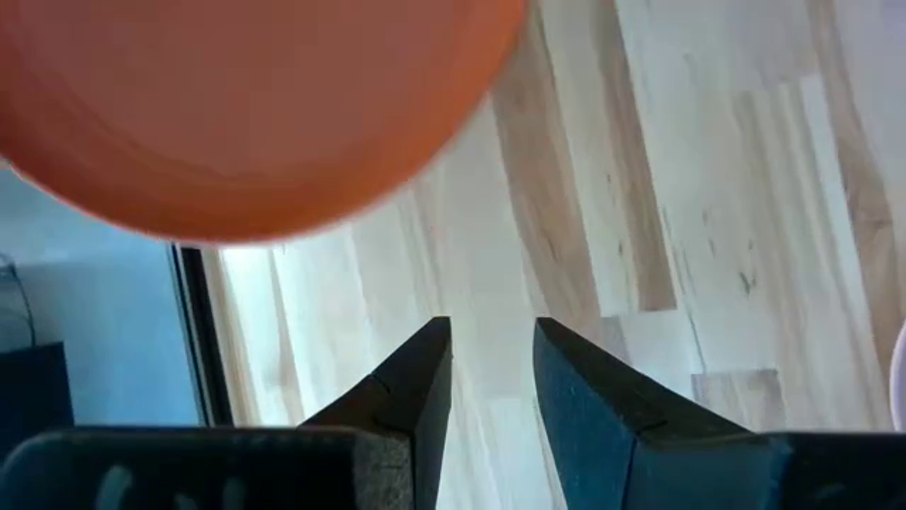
1. What's the move from fingertips to the round orange-red plate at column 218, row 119, per gripper axis?
Left by 3.5 inches, up by 1.9 inches, forward by 2.4 inches
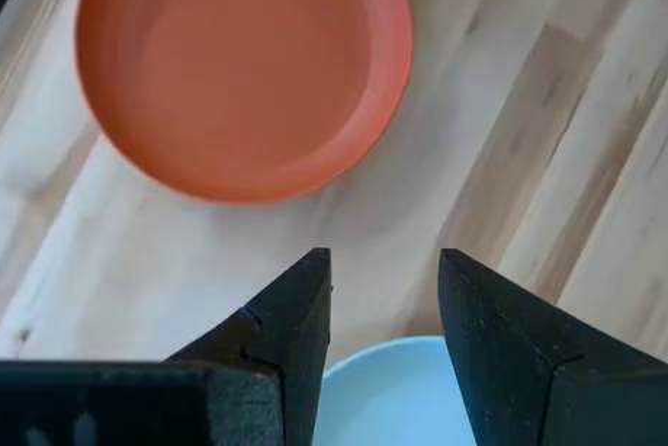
2. What's the move from fingertips to the light blue plate at column 391, row 403, per gripper axis?
Right by 0.7 inches, down by 6.8 inches, forward by 5.4 inches
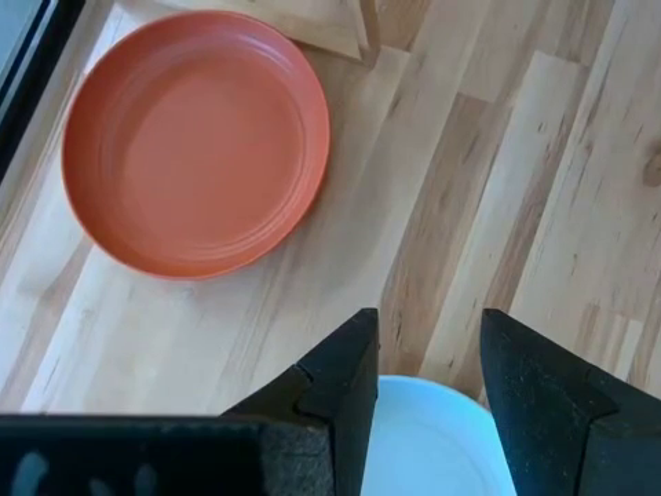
3. What's the move from fingertips to the light blue plate at column 435, row 455, per gripper axis?
Right by 0.7 inches, down by 7.0 inches, forward by 5.5 inches
